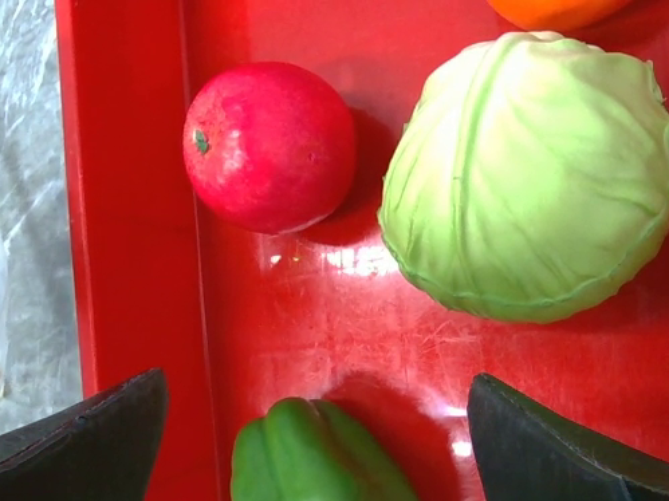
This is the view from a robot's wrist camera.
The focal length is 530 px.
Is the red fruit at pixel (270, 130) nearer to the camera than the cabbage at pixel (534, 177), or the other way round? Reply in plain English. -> The cabbage is the nearer one.
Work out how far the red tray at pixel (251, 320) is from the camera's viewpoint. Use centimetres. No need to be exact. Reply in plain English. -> That's 30 cm.
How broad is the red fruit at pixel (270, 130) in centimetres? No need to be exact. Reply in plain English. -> It measures about 8 cm.
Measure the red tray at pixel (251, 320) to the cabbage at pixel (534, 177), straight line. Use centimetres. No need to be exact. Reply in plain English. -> Best guess: 19 cm.
